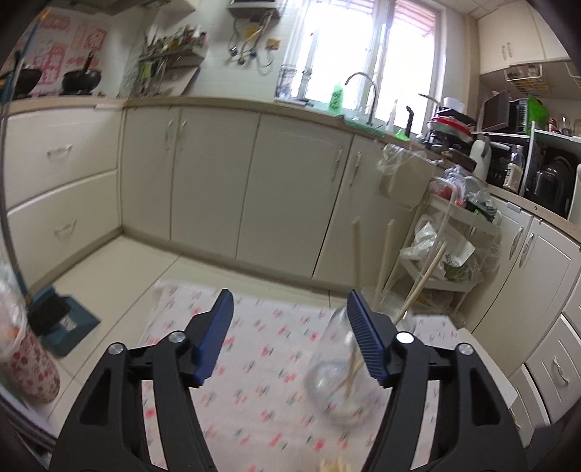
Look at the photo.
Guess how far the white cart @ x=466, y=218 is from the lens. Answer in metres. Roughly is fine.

around 0.59 m

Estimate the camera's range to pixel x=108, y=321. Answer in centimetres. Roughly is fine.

around 58 cm

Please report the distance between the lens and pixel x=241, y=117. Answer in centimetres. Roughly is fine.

around 79 cm

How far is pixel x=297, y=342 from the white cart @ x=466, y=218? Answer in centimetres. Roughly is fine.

around 71 cm

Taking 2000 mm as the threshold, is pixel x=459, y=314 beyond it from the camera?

no

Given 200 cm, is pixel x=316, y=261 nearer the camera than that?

yes

